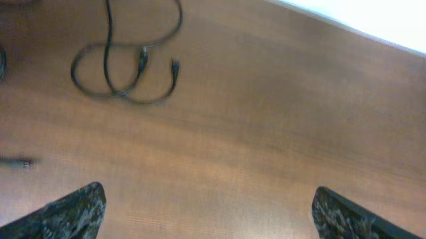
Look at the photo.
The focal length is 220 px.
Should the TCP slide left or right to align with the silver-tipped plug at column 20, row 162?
left
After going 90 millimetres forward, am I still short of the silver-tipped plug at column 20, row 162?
yes
